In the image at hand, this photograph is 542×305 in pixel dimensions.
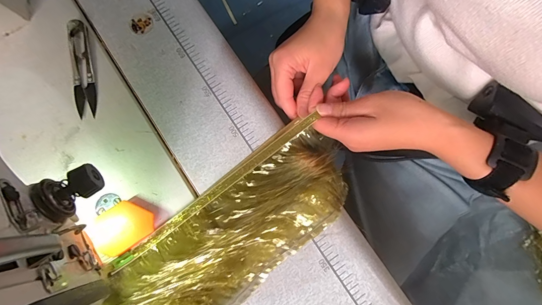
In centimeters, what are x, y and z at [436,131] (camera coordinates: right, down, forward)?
(14.2, -1.8, 25.6)

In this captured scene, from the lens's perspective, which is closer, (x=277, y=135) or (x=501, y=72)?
(x=501, y=72)

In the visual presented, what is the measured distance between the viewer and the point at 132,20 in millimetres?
311

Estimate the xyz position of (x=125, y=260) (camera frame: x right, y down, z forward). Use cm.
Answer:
(-13.0, 9.6, 26.7)

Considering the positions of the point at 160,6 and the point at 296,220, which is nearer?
the point at 296,220

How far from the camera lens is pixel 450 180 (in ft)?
1.411

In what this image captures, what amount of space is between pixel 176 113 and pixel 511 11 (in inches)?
10.69

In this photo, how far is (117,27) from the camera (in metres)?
0.309

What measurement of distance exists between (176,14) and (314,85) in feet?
0.542

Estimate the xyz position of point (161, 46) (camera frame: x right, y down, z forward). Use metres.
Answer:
(-0.113, -0.110, 0.309)

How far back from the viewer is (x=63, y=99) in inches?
11.65

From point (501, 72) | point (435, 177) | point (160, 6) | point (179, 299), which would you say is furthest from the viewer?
point (435, 177)

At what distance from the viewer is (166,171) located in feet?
0.940

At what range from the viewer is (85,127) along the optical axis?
11.44 inches

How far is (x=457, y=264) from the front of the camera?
525 mm

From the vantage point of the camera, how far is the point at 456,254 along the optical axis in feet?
1.769

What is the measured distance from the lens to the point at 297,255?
0.274 metres

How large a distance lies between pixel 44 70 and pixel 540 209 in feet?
1.561

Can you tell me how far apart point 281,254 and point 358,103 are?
156mm

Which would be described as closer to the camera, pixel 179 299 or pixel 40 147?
pixel 179 299

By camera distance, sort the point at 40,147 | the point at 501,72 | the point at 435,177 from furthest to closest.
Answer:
the point at 435,177 > the point at 40,147 > the point at 501,72

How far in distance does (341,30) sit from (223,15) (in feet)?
3.046

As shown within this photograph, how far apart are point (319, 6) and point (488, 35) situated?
6.14 inches
